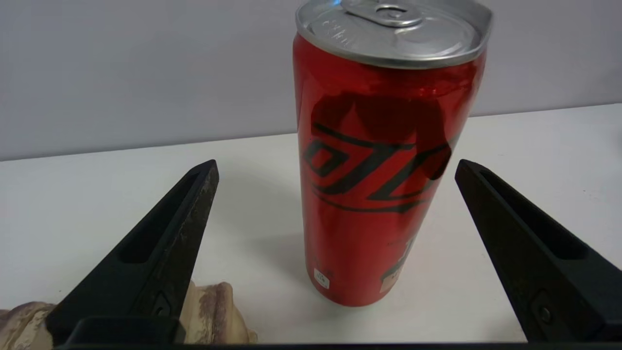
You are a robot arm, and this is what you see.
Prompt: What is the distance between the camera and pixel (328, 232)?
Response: About 0.14 meters from the camera.

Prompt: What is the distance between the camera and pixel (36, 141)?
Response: About 0.27 meters from the camera.

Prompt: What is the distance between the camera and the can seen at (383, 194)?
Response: About 0.11 meters from the camera.

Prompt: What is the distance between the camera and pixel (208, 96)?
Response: About 0.27 meters from the camera.

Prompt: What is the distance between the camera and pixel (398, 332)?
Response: About 0.18 meters from the camera.

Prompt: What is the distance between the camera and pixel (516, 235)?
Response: About 0.08 meters from the camera.

